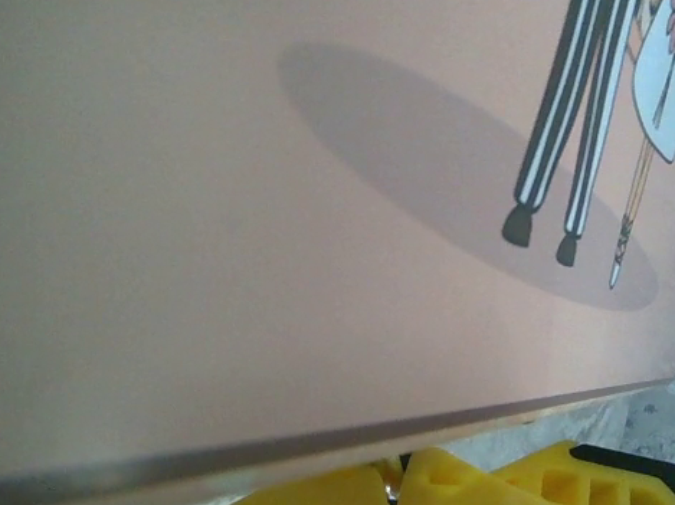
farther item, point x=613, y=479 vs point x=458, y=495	point x=613, y=479
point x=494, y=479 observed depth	74 mm
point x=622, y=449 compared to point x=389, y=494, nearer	point x=389, y=494
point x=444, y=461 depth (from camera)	81 mm
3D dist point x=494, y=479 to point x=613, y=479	102 mm
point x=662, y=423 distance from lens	614 mm
